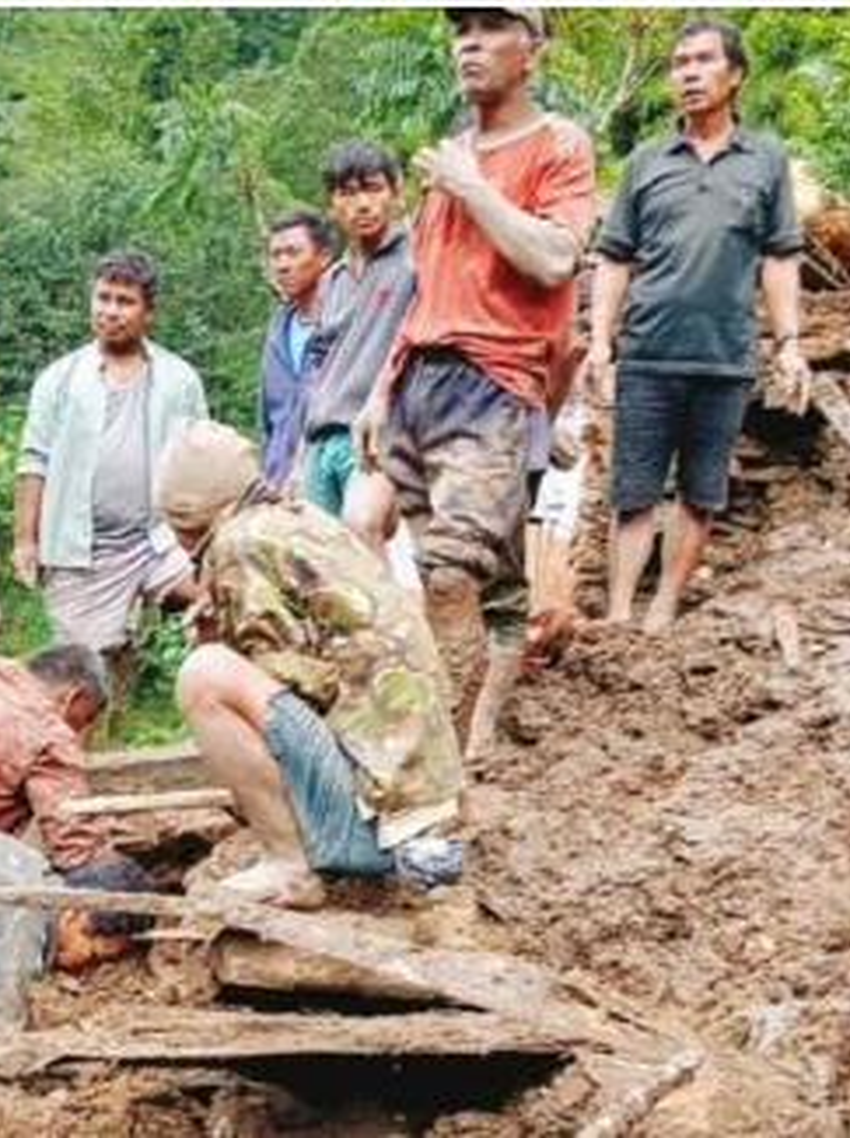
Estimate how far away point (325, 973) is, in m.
2.988
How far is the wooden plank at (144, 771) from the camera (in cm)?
410.9
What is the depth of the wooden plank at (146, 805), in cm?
365.4
